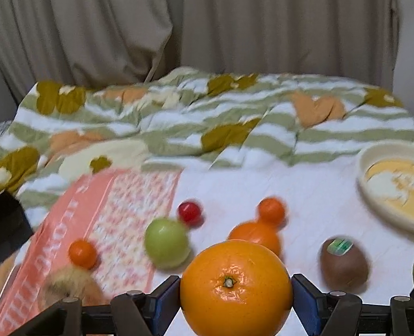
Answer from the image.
Measured point to point, the wrinkled apple at pixel (68, 287) and the pink flowered cloth at pixel (112, 224) are 147 mm apart.
Of the striped quilt at pixel (222, 122) and the kiwi at pixel (344, 266), nearest the camera position is the kiwi.
Measured from the camera, the wrinkled apple at pixel (68, 287) is 242 mm away.
Relative to the camera, the pink flowered cloth at pixel (112, 224) sits at a depth of 385 mm.
Between the surface at (409, 154) and the surface at (392, 50), the more distant from the lens is the surface at (392, 50).
